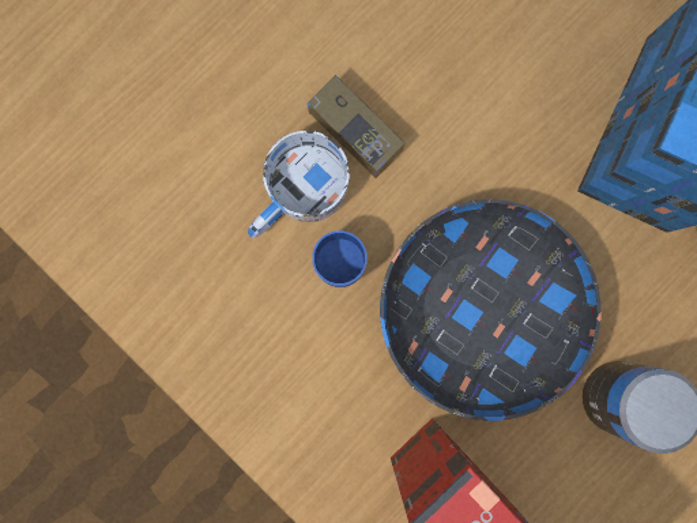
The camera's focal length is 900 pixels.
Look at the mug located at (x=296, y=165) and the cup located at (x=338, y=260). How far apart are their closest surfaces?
1.9 cm
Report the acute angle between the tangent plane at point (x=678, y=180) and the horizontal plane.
90 degrees
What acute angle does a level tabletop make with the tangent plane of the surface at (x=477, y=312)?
0 degrees
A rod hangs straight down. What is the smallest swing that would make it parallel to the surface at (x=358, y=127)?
90 degrees
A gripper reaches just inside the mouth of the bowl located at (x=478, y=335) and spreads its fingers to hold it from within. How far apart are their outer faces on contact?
18.3 cm
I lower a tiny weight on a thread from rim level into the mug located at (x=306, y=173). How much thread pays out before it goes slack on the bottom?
5.6 cm
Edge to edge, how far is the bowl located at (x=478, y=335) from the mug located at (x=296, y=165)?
6.5 cm
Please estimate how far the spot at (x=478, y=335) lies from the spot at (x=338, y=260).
14.6 cm
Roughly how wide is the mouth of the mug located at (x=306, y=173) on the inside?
7.0 cm
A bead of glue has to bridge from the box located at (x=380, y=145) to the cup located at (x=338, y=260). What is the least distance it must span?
6.2 cm
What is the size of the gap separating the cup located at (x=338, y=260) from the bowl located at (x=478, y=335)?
1.8 cm
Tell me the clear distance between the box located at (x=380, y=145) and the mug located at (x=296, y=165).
1.0 cm
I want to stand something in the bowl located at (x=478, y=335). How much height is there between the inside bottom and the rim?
5.5 cm
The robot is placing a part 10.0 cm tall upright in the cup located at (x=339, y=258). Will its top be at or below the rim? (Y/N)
N
